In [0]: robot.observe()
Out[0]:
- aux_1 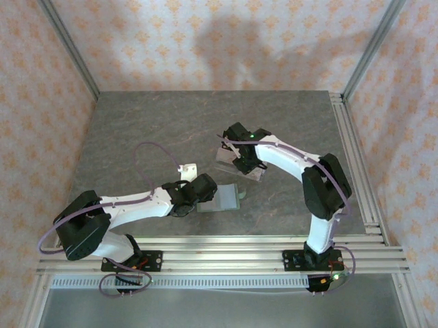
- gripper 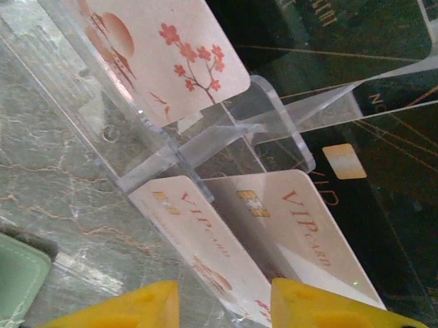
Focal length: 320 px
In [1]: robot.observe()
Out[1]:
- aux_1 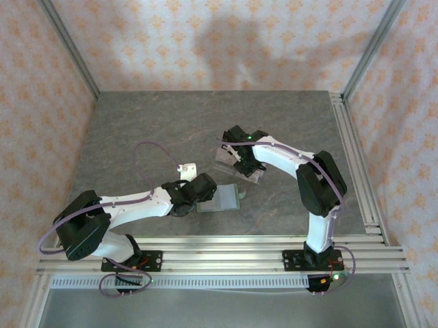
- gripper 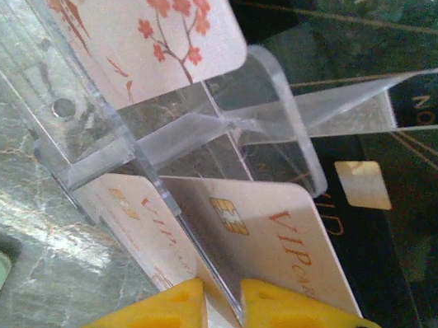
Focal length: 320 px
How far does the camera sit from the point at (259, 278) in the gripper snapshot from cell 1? Approximately 8.6 cm.
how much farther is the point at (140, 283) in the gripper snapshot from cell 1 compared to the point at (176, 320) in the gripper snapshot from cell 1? 6.5 cm, approximately.
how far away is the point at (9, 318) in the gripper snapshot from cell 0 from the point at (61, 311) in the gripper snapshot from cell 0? 2.1 cm or so.
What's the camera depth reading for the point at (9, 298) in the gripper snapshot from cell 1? About 12.2 cm from the camera.
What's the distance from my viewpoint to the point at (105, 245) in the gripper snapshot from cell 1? Its depth is about 12.5 cm.
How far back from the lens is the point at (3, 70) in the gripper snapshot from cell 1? That's 10.1 cm.
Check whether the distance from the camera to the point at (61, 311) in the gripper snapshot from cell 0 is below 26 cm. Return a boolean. True
